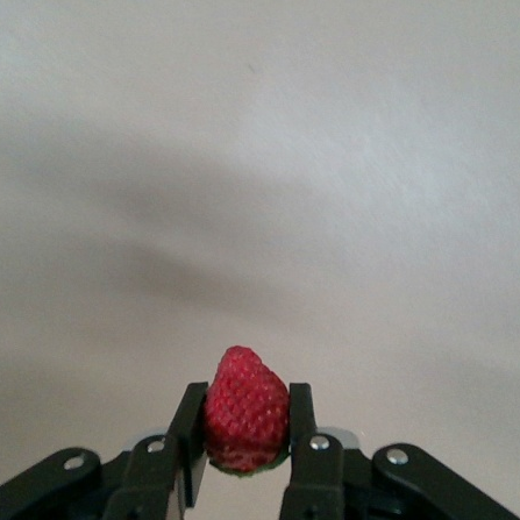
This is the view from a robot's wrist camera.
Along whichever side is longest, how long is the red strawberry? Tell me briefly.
About 38 mm, I think.
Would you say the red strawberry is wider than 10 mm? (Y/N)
Y
